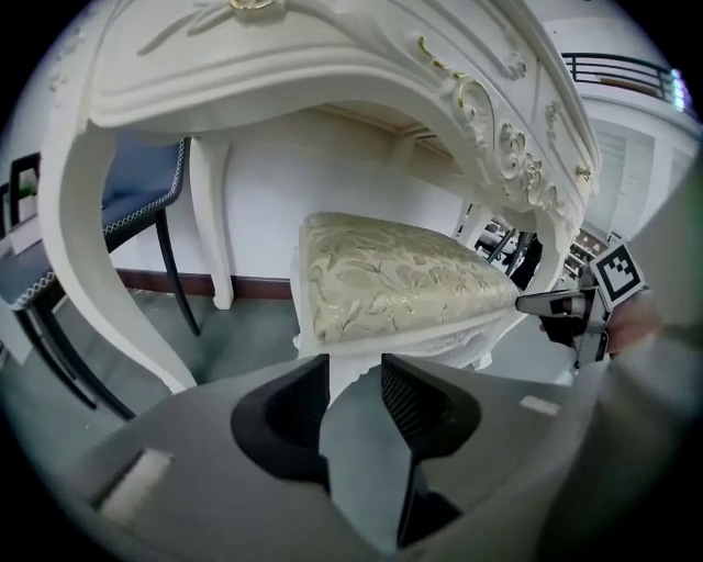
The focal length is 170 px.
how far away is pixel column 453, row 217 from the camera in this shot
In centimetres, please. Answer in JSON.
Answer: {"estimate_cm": 61.3}
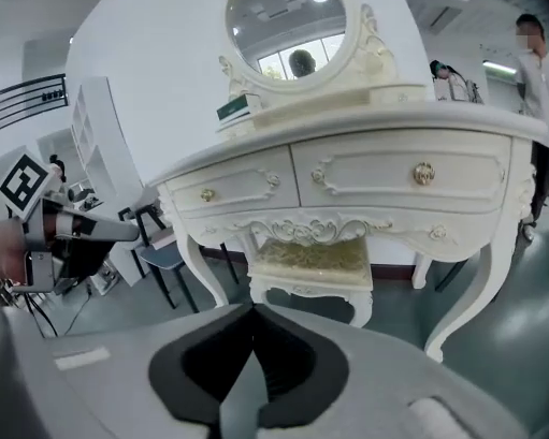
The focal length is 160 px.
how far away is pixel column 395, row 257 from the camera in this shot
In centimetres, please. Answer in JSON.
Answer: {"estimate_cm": 71.3}
